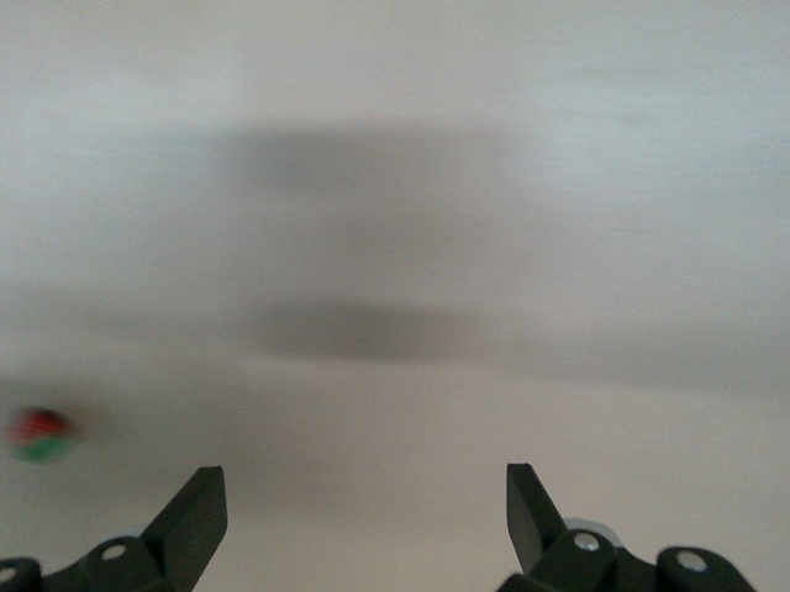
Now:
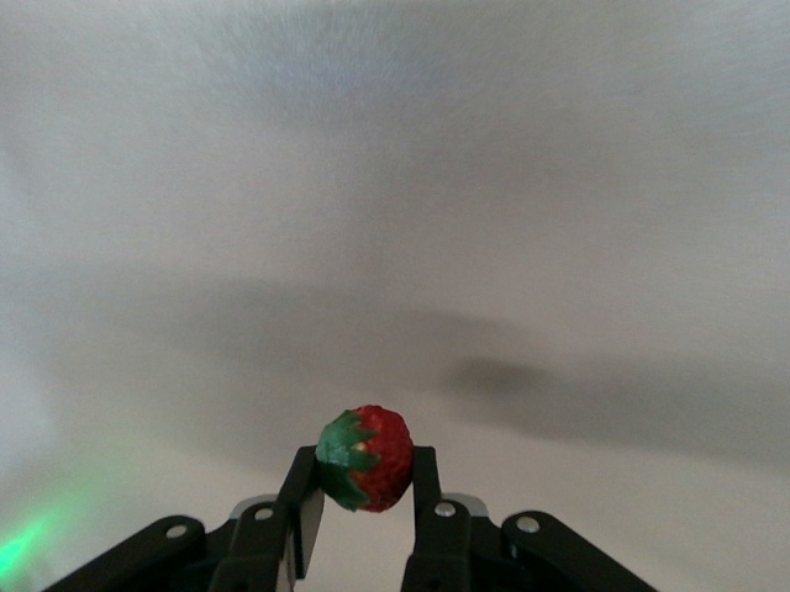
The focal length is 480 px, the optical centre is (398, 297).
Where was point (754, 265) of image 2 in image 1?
[259, 396]
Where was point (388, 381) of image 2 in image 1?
[117, 471]
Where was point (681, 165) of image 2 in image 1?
[217, 355]
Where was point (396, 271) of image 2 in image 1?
[110, 407]
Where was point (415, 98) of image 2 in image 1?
[103, 324]
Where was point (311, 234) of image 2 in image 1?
[61, 389]
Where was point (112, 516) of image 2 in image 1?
out of view
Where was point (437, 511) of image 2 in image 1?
on the gripper
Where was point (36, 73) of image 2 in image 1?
out of view
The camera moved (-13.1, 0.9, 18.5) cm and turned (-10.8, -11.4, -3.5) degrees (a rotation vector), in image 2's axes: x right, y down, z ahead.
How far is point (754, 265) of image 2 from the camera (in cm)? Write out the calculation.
In image 1: (259, 396)
Lens distortion: small
Corrected for the turn = (259, 396) rotated by (10.8, 11.4, 3.5) degrees = (357, 297)
Disparity in x = 357 - 754 = -397 px
Pixels from centre = 357 - 398 = -41 px
Depth = (focal length * move right - pixels from centre * move ahead) / disparity = (480 * (-13.1) - (-41) * 18.5) / (-397) = (-6288 - (-758.5)) / (-397) = -5529.5 / (-397) = 13.9 cm
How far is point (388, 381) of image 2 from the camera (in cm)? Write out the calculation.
In image 1: (117, 471)
Lens distortion: small
Corrected for the turn = (117, 471) rotated by (10.8, 11.4, 3.5) degrees = (236, 351)
Disparity in x = 236 - 388 = -152 px
Pixels from centre = 236 - 398 = -162 px
Depth = (focal length * move right - pixels from centre * move ahead) / disparity = (480 * (-13.1) - (-162) * 18.5) / (-152) = (-6288 - (-2997)) / (-152) = -3291 / (-152) = 21.7 cm
